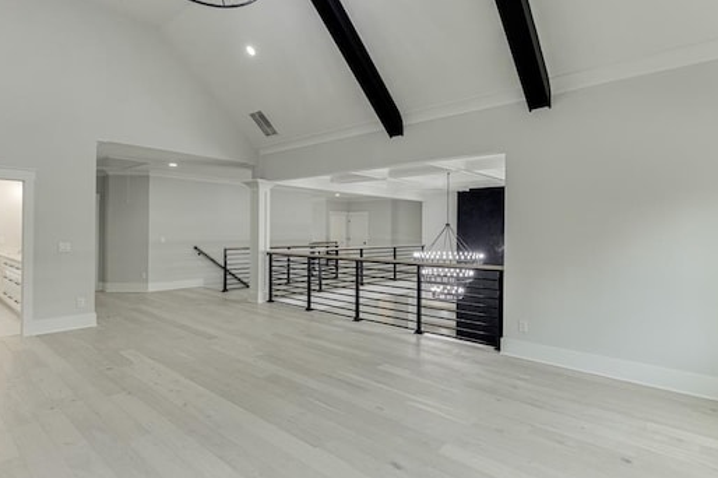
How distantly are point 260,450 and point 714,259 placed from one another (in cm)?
387

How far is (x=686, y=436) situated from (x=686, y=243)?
160 centimetres

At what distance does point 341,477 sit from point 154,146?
18.1ft

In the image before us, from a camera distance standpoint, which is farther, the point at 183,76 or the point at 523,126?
the point at 183,76

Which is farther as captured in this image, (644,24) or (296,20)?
(296,20)

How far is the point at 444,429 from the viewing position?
2825 mm

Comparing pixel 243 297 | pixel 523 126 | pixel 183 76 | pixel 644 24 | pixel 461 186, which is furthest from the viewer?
pixel 461 186

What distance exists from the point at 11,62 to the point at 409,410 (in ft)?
19.9

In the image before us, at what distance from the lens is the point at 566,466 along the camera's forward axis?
244cm

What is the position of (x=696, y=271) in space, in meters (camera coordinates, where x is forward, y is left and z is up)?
(3.53, -2.86, -0.27)

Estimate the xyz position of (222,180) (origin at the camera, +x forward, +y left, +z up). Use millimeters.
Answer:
(9824, 3463, 1476)

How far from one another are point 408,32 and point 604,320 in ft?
11.7

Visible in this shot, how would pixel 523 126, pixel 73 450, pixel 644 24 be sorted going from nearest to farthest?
pixel 73 450 → pixel 644 24 → pixel 523 126

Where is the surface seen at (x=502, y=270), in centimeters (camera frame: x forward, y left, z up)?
(464, -163, -35)

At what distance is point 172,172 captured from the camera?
8630 millimetres

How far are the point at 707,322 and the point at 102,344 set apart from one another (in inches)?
240

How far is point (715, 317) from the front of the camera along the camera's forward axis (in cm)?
346

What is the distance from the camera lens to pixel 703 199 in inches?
138

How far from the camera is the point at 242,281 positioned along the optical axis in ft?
31.3

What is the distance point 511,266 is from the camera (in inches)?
178

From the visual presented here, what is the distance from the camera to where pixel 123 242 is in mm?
8573

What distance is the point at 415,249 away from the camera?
12.8 metres

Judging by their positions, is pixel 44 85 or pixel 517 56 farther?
pixel 44 85
